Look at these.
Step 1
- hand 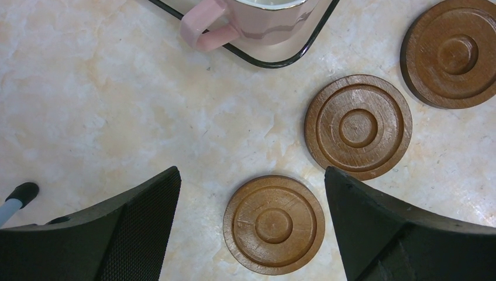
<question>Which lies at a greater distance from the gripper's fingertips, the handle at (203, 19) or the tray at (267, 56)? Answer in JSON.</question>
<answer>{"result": "tray"}</answer>
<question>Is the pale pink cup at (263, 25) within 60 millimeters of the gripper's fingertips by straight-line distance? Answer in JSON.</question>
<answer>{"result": false}</answer>
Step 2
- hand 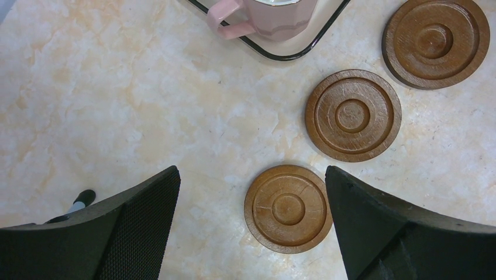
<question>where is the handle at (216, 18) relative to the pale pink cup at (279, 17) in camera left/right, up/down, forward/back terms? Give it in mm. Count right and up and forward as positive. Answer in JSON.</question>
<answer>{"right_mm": -56, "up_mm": -5, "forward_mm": -6}</answer>
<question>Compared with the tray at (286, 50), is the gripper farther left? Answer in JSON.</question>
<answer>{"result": true}</answer>
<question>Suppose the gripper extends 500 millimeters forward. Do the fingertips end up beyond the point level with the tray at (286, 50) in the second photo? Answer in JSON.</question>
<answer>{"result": true}</answer>
